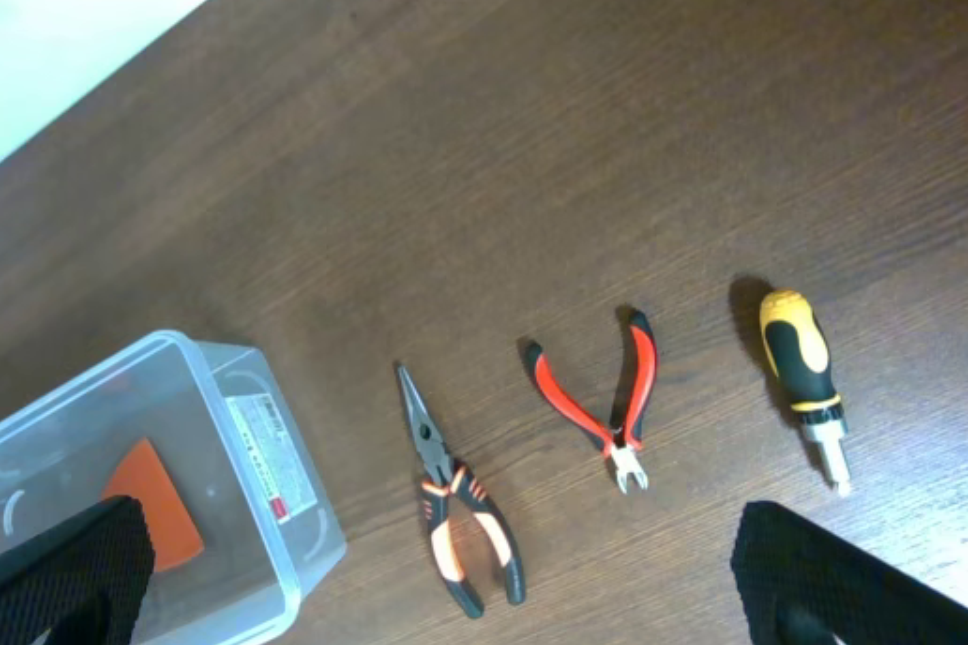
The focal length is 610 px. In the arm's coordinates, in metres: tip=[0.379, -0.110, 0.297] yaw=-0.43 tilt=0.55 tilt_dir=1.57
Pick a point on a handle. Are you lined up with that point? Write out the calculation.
Handle: at (552, 392)
Spot straight below the gripper: (560, 394)
Gap right in the picture ≈ -0.006 m
Gap up in the picture ≈ 0.001 m
Picture right, in the arm's axes = (cos(yaw), sin(yaw)) = (cos(-0.43), sin(-0.43)) = (0.909, -0.417)
Picture up, in the arm's axes = (-sin(yaw), cos(yaw)) = (0.417, 0.909)
Move = gap right * picture right + gap up * picture up = -0.006 * (0.909, -0.417) + 0.001 * (0.417, 0.909) = (-0.005, 0.003) m
New position = tip + move = (0.379, -0.110) + (-0.005, 0.003) = (0.374, -0.107) m
Length of the move = sqrt((-0.005)^2 + 0.003^2) = 0.006 m
Lined up (within 0.02 m)? 0.006 < 0.02, so yes
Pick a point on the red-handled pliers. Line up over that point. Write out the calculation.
Red-handled pliers: at (620, 439)
Spot straight below the gripper: (560, 394)
Gap right in the picture ≈ 0.034 m
Gap up in the picture ≈ -0.027 m
Picture right, in the arm's axes = (cos(yaw), sin(yaw)) = (cos(-0.43), sin(-0.43)) = (0.909, -0.417)
Picture up, in the arm's axes = (-sin(yaw), cos(yaw)) = (0.417, 0.909)
Move = gap right * picture right + gap up * picture up = 0.034 * (0.909, -0.417) + (-0.027) * (0.417, 0.909) = (0.020, -0.039) m
New position = tip + move = (0.379, -0.110) + (0.020, -0.039) = (0.399, -0.149) m
Length of the move = sqrt(0.020^2 + (-0.039)^2) = 0.044 m
Lined up to begin with (within 0.02 m)? 0.044 >= 0.02, so no
